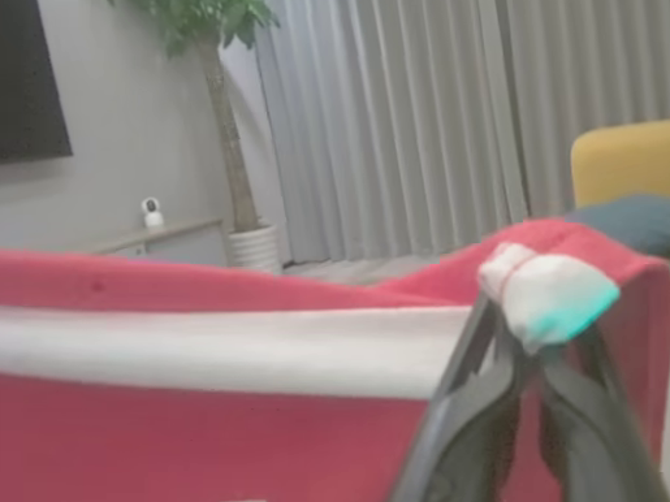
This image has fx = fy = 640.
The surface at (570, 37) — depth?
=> It's roughly 137.8 inches from the lens.
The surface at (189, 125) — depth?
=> It's roughly 146.2 inches from the lens.
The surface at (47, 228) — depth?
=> It's roughly 117.4 inches from the lens.
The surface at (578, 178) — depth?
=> It's roughly 109.8 inches from the lens.
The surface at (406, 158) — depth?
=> It's roughly 161.5 inches from the lens.
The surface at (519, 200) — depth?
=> It's roughly 150.6 inches from the lens.
